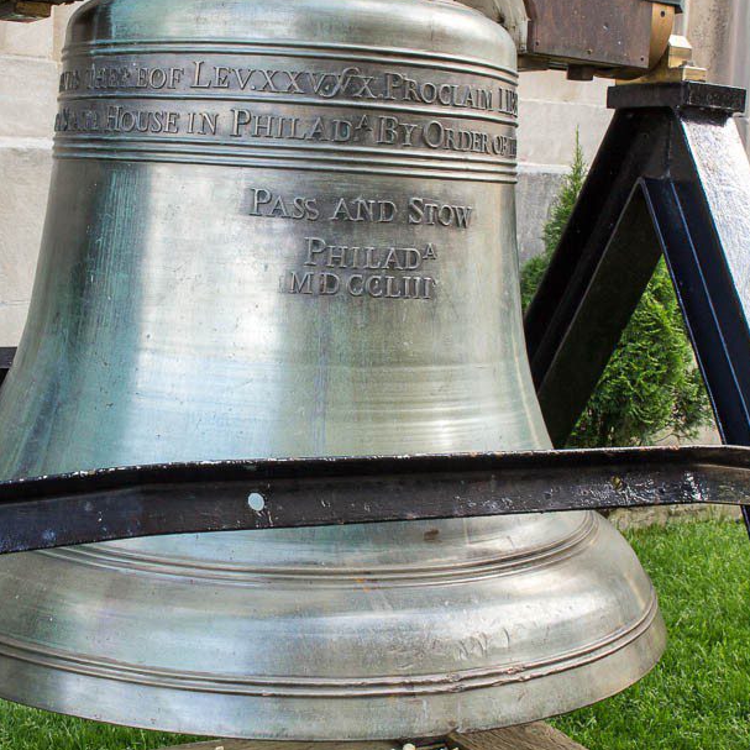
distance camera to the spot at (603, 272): 3.8 m.
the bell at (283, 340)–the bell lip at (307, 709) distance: 0.5 m.
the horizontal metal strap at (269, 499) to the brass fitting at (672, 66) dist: 1.3 m.
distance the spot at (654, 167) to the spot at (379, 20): 0.8 m.
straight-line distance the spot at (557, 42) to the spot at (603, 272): 0.6 m.
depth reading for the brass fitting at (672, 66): 3.5 m.
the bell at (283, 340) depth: 2.9 m.
